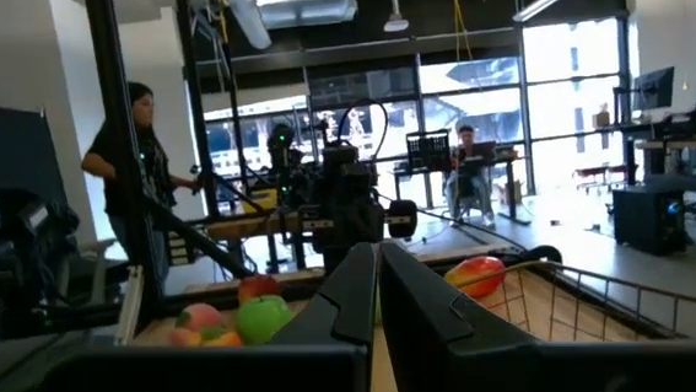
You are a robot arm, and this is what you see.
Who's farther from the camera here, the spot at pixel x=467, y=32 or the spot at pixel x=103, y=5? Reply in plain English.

The farther one is the spot at pixel x=467, y=32.

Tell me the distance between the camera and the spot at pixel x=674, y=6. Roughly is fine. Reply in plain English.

Maybe 13 ft.

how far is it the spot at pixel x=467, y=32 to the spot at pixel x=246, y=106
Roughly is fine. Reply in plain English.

Estimated: 9 ft.

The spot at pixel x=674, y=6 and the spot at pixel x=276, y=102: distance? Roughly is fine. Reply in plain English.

Around 14 ft, point to point.

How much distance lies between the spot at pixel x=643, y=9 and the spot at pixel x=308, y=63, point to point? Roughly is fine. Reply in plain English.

Around 12 ft, point to point.

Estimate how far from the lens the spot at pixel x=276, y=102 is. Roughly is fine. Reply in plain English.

16 ft from the camera.

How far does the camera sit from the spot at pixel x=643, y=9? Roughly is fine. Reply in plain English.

It's roughly 14 ft from the lens.

